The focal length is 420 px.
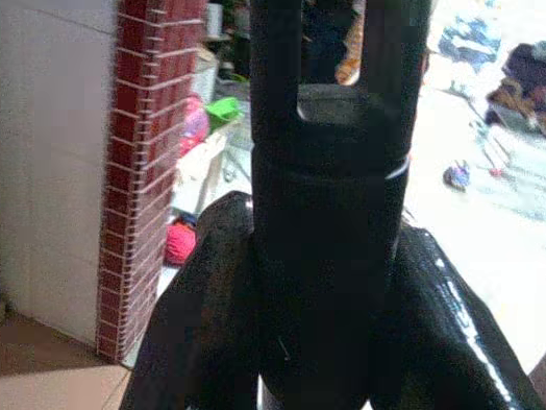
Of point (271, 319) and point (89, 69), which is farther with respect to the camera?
point (89, 69)

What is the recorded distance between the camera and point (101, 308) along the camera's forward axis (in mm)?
953

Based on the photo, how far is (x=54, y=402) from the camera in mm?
914

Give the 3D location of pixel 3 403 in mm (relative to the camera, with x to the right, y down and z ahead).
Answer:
(-557, 409, 886)

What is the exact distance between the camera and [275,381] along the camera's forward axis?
0.075 meters

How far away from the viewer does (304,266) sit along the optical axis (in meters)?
0.063

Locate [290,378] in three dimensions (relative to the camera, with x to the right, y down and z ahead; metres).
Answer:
(0.003, 0.030, 0.074)

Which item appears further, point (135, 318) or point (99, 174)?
point (135, 318)

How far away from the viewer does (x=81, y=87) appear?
720 mm

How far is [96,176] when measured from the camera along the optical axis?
0.801 metres

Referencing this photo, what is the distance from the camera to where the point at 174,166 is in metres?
0.898

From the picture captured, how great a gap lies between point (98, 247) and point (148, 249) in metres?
0.102

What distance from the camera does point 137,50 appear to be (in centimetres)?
64.7

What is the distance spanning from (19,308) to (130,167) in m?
0.587

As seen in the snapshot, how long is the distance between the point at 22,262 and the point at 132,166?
447 millimetres

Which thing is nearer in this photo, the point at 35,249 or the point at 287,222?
the point at 287,222
